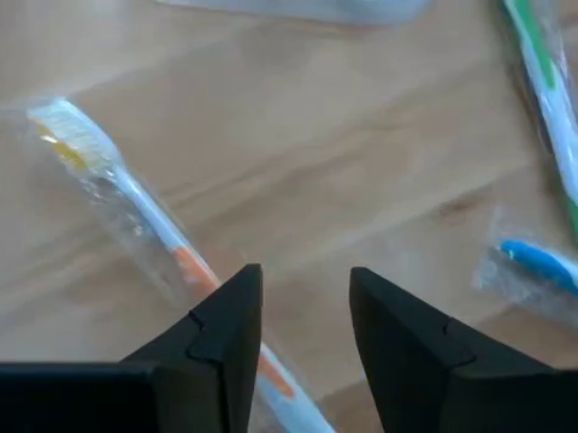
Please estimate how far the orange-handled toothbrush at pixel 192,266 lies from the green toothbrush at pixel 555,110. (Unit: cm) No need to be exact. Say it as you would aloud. Fifteen centimetres
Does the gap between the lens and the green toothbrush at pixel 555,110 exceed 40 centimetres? No
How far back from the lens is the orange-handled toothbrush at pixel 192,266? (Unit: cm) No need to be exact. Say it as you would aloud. Thirteen centimetres
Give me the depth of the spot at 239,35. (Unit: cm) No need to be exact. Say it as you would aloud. Fifteen centimetres
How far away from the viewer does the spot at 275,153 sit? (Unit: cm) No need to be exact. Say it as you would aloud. Fourteen centimetres
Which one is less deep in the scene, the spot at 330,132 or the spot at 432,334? The spot at 432,334
